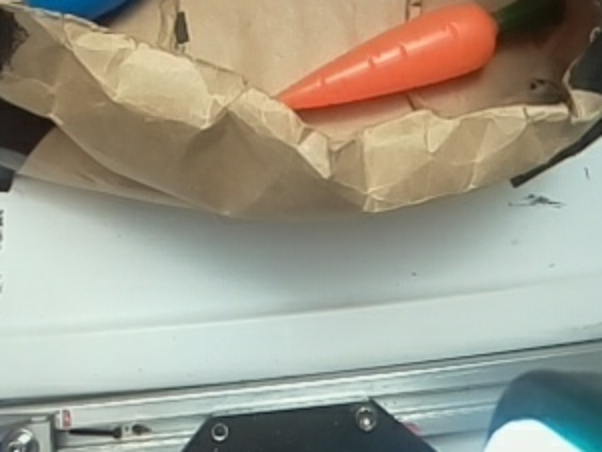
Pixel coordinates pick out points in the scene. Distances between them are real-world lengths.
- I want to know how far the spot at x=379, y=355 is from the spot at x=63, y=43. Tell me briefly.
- 189 mm
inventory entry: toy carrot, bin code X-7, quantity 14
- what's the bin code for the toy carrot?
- the bin code is X-7.
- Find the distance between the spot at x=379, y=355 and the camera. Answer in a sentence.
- The depth is 295 mm.
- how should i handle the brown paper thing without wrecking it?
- hold it gently and support it from underneath, since crumpled paper can tear or collapse.
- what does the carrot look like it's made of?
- it looks like smooth, shiny plastic.
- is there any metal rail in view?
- yes, there's a silver metal rail along the bottom.
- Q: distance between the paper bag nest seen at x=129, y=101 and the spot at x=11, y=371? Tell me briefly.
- About 161 mm, straight-line.
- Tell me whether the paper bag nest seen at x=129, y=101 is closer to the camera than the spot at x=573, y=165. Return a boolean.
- True
